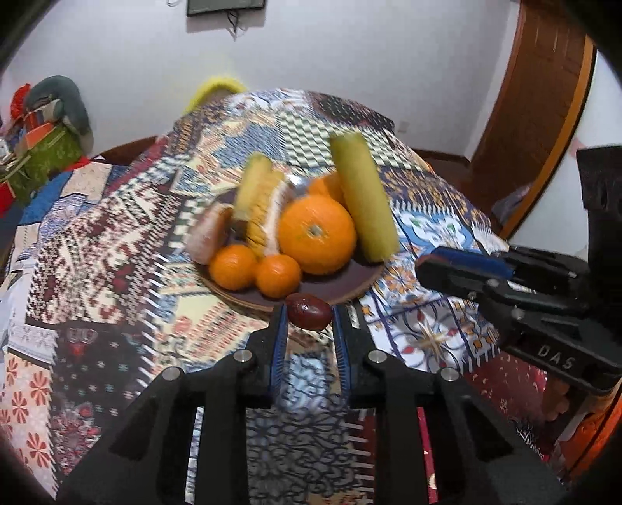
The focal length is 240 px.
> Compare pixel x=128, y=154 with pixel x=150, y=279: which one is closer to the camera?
pixel x=150, y=279
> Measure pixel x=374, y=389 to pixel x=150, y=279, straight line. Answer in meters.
0.197m
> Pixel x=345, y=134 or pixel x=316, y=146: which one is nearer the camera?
pixel x=345, y=134
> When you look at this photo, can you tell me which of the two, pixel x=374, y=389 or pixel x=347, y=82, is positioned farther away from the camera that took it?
pixel x=347, y=82
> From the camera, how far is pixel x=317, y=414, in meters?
0.128m
